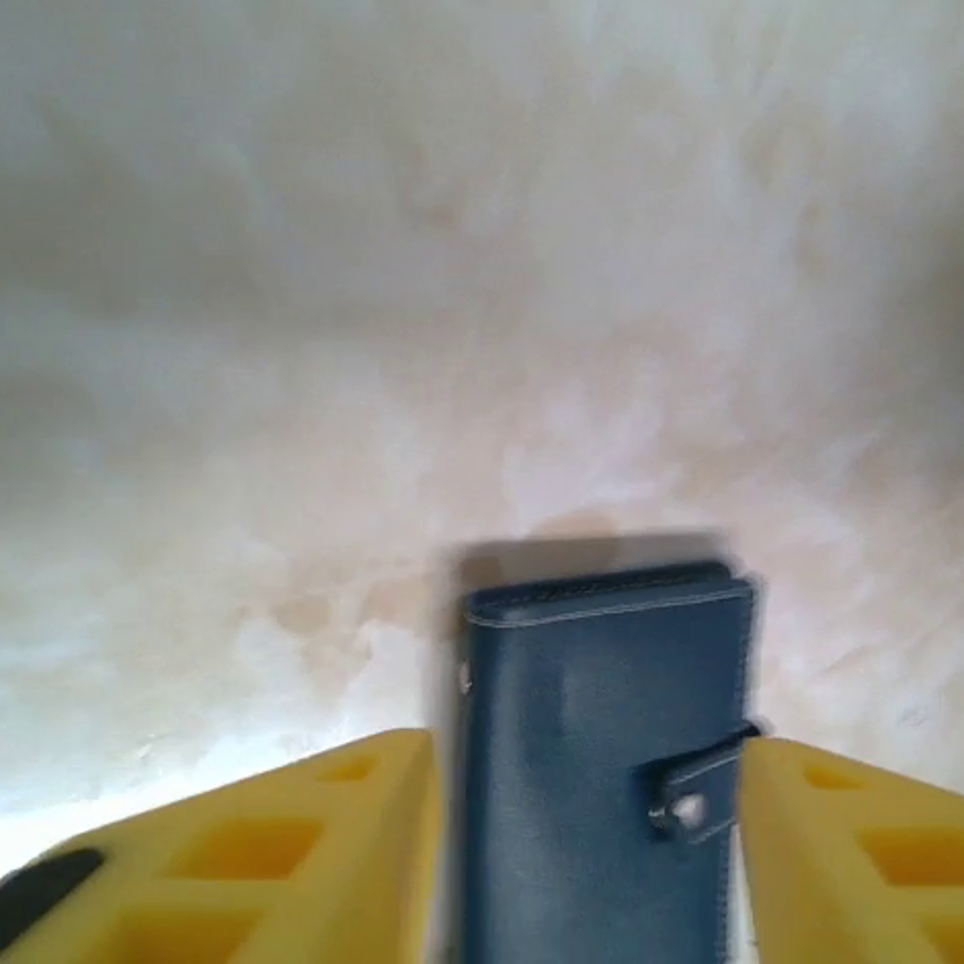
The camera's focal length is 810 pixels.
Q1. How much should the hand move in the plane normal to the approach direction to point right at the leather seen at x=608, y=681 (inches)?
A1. right 0.2 in / down 1.6 in

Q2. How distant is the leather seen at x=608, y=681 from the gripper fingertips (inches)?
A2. 3.0 in

